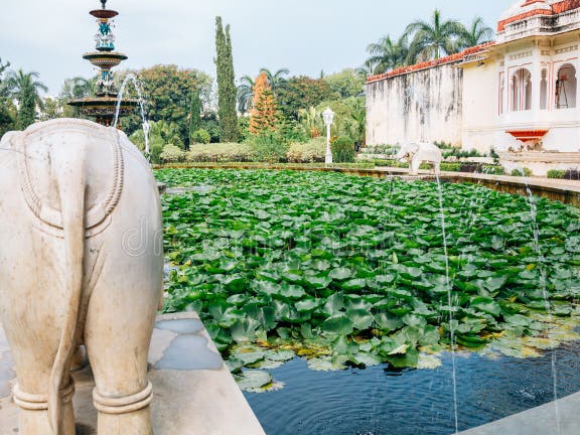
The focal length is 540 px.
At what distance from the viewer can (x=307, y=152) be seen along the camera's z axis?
21.1 metres

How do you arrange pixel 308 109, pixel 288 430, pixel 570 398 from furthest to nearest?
1. pixel 308 109
2. pixel 288 430
3. pixel 570 398

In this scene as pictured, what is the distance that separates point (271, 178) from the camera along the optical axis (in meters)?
11.5

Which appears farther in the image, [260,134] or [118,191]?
[260,134]

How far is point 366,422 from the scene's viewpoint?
2.14 metres

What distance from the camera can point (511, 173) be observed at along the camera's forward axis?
12933mm

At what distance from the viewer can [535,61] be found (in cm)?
1334

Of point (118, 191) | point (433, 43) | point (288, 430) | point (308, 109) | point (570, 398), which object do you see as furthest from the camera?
point (308, 109)

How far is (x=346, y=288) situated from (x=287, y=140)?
67.2ft

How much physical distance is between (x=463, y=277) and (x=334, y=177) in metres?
8.15

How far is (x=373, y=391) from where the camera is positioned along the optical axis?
2385mm

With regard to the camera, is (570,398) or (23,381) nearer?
(23,381)

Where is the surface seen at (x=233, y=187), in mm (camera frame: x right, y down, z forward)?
(-997, -518, 9470)

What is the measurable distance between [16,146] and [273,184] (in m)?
8.79

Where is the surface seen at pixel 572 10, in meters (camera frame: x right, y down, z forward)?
(6.27, -4.59, 12.34)

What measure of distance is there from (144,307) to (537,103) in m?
14.1

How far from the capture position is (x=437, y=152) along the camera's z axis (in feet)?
36.7

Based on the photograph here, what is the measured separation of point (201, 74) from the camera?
3828 centimetres

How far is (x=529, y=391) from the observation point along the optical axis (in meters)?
2.35

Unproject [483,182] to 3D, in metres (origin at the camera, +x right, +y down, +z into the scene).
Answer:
(4.03, -0.72, 11.45)

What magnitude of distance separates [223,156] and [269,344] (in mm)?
20768

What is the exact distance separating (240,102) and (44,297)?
133 ft

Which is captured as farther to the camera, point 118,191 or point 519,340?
point 519,340
